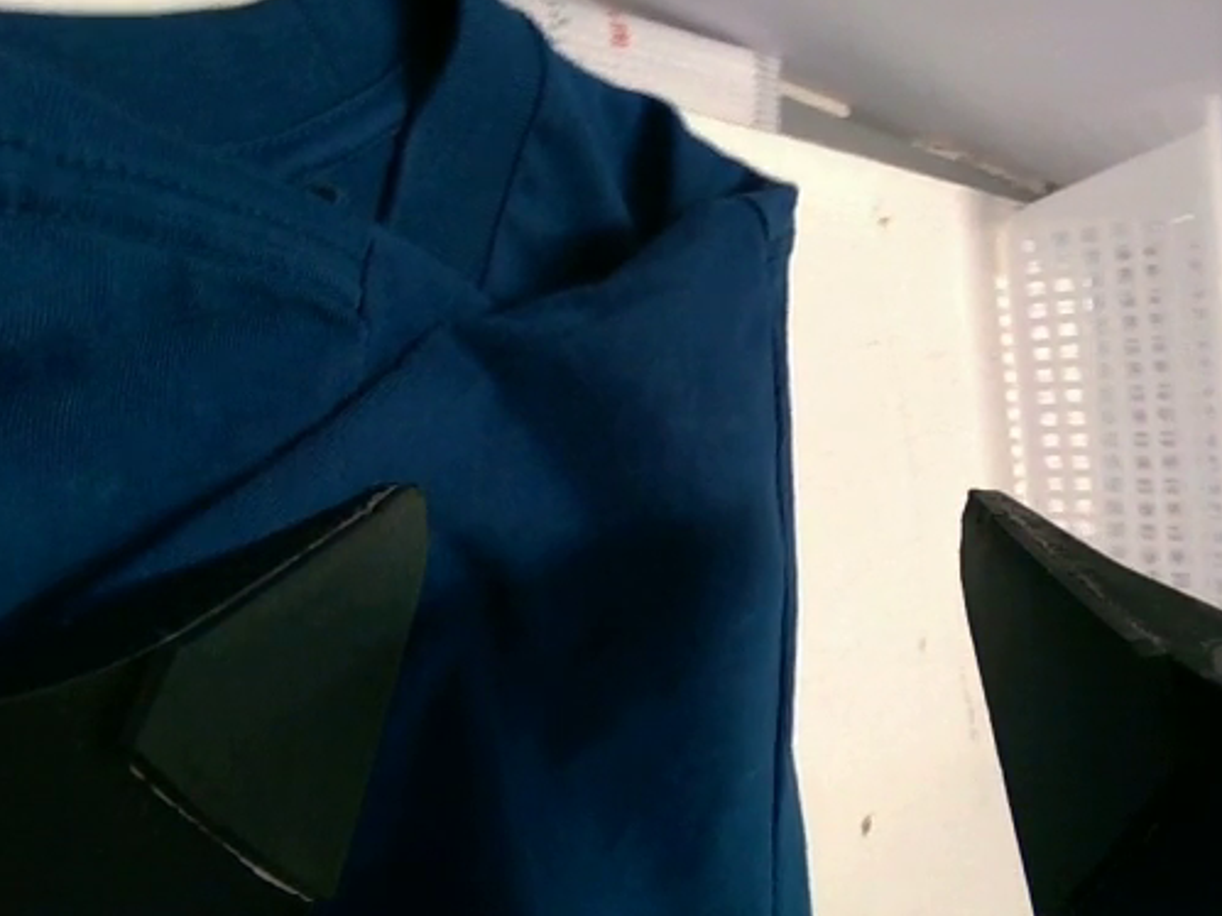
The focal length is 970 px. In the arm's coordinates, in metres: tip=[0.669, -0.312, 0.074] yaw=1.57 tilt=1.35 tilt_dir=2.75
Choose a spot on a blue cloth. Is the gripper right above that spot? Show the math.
Blue cloth: pixel (324, 243)
Spot straight below the gripper: (547, 519)
Error right in the picture ≈ -0.045 m
Error up in the picture ≈ 0.034 m
Picture right, in the arm's axes = (cos(yaw), sin(yaw)) = (cos(1.57), sin(1.57)) = (0.001, 1.000)
Picture up, in the arm's axes = (-sin(yaw), cos(yaw)) = (-1.000, 0.001)
Move = error right * picture right + error up * picture up = -0.045 * (0.001, 1.000) + 0.034 * (-1.000, 0.001) = (-0.034, -0.045) m
New position = tip + move = (0.669, -0.312) + (-0.034, -0.045) = (0.635, -0.357) m
Length of the move = sqrt((-0.034)^2 + (-0.045)^2) = 0.056 m
Lined up (within 0.02 m)? 0.056 >= 0.02, so no
